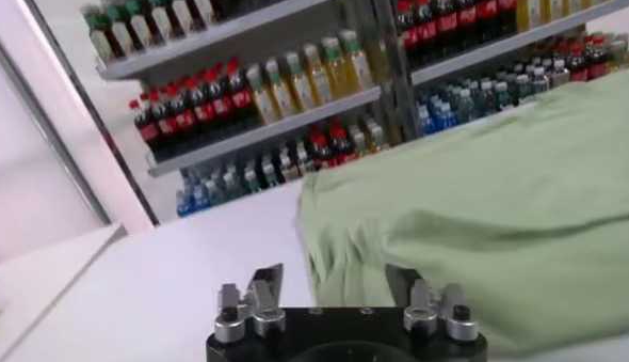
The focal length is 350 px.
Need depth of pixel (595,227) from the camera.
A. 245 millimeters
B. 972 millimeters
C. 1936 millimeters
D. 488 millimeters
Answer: A
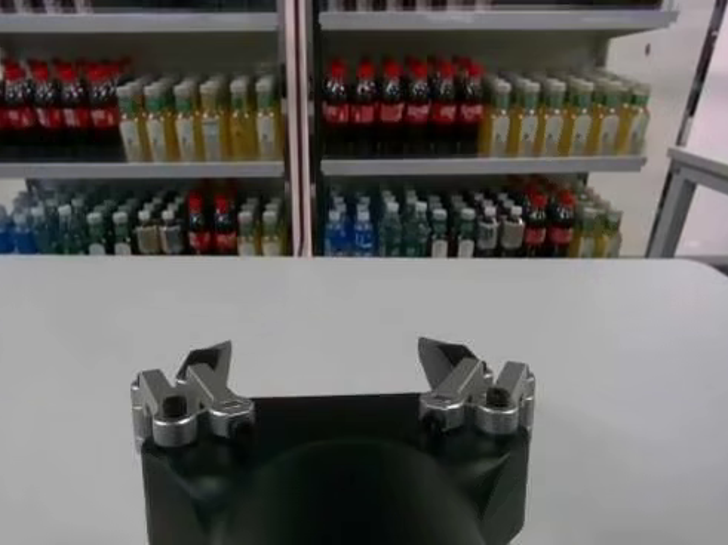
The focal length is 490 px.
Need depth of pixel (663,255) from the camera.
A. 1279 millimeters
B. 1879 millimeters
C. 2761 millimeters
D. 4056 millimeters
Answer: A
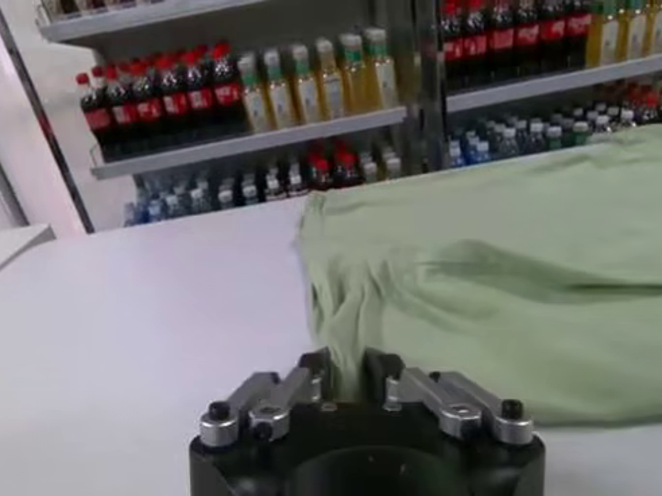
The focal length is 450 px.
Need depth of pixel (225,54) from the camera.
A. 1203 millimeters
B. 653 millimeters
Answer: A
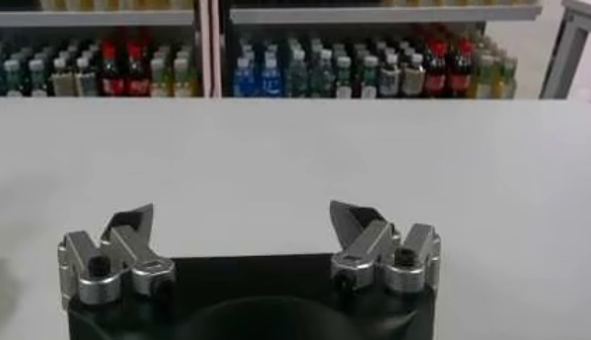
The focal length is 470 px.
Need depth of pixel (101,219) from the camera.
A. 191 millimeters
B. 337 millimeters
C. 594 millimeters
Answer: B
